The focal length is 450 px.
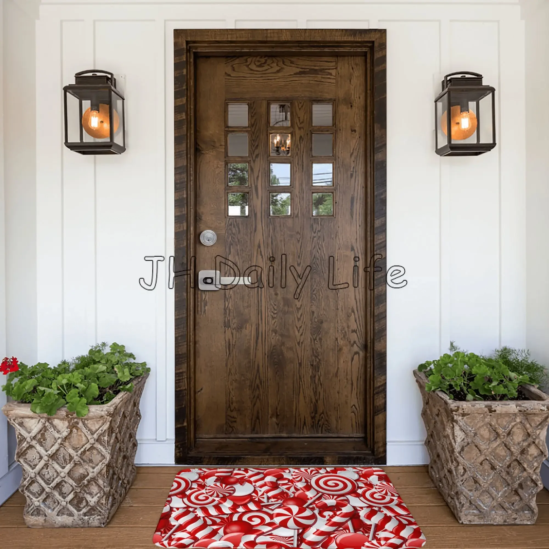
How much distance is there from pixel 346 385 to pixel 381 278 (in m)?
0.59

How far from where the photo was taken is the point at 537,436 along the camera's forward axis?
5.55ft

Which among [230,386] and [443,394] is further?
[230,386]

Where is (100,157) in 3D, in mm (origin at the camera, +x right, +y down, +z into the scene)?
(-850, -570, 2186)

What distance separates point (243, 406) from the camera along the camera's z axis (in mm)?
2338

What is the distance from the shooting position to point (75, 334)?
2203mm

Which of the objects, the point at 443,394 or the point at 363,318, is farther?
the point at 363,318

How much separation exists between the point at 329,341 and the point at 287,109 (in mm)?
1214

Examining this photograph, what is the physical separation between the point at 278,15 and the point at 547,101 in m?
1.32

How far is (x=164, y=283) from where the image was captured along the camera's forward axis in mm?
2205

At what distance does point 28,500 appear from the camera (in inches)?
67.7

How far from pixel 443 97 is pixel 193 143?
3.96ft

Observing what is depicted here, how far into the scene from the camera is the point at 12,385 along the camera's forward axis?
5.69 ft

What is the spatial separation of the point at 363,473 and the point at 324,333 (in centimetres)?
69

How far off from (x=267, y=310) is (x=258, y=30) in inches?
53.9

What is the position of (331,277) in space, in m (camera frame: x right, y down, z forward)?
(0.29, 0.02, 2.31)

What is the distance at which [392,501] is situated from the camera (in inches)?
73.7

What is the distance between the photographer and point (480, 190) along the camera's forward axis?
2.20 metres

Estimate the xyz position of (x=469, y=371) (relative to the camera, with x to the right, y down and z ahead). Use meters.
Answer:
(0.82, 0.41, 1.89)

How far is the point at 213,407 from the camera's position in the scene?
2336mm

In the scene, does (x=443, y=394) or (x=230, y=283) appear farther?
(x=230, y=283)
